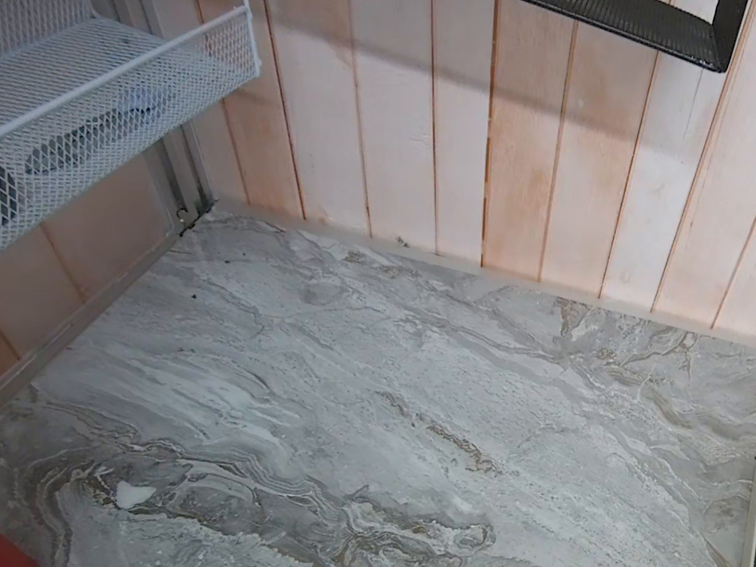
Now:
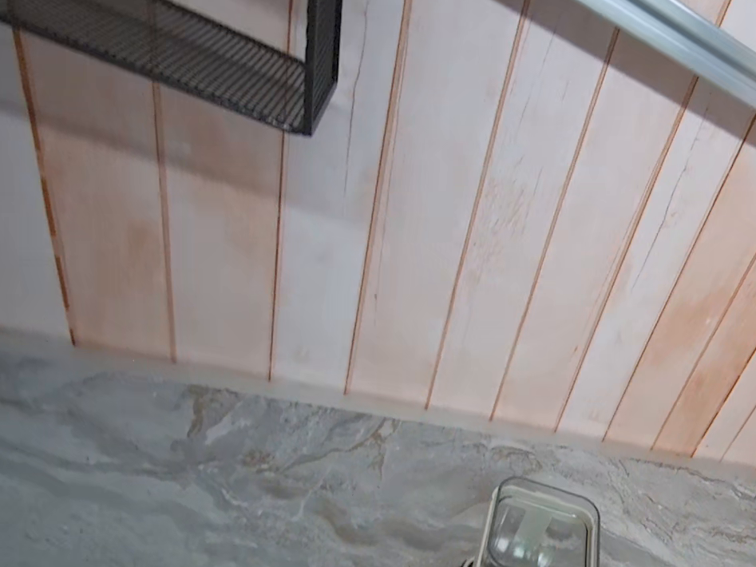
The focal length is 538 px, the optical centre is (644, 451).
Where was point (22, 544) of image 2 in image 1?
[484, 394]
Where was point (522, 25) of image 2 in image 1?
out of view
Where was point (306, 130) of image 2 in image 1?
[721, 66]
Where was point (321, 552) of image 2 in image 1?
[656, 428]
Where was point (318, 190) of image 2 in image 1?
[667, 130]
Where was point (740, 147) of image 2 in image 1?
out of view
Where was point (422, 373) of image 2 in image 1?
[714, 295]
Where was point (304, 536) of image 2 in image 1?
[643, 414]
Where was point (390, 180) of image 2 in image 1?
[724, 117]
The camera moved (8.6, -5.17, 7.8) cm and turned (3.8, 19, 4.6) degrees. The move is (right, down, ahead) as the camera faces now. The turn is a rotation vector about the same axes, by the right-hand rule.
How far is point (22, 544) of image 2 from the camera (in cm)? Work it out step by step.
Same point in image 1: (484, 394)
Lens distortion: small
Corrected for the turn = (484, 394) rotated by (-3.8, -19, -4.6) degrees = (257, 447)
Parallax in x = 257 - 22 = 235 px
Pixels from centre = 257 - 644 = -387 px
Depth = (focal length * move right - pixels from centre * move ahead) / parallax = (538 * 8.6 - (-387) * 7.8) / 235 = (4626.8 - (-3018.6)) / 235 = 7645.4 / 235 = 32.5 cm
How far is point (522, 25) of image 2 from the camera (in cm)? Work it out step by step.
Same point in image 1: out of view, so can't triangulate
Estimated depth ~ 38.8 cm
